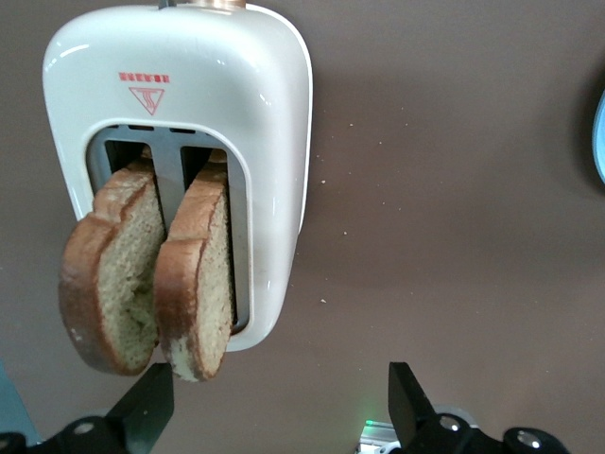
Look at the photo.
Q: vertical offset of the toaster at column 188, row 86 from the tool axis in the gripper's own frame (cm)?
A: 12.9 cm up
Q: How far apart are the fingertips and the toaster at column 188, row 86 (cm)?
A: 13.8 cm
